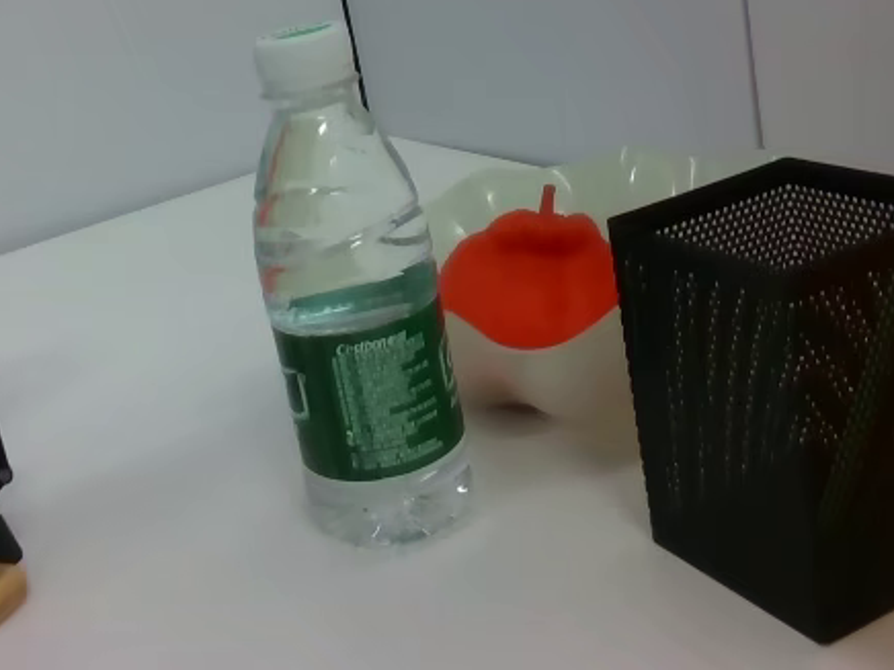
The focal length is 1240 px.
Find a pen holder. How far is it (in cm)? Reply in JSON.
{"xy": [784, 296], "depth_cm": 31.2}
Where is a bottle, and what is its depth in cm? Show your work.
Position in the image: (341, 238)
Endpoints: (299, 29), (401, 541)
Span in pixels = sqrt((401 - 299)^2 + (541 - 29)^2) = 522 px
Physical span ≈ 17.7 cm
Depth = focal length * physical span / span in pixels = 1240 * 17.7 / 522 = 42.0 cm
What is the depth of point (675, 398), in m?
0.36
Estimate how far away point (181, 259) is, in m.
0.80
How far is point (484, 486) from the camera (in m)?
0.45
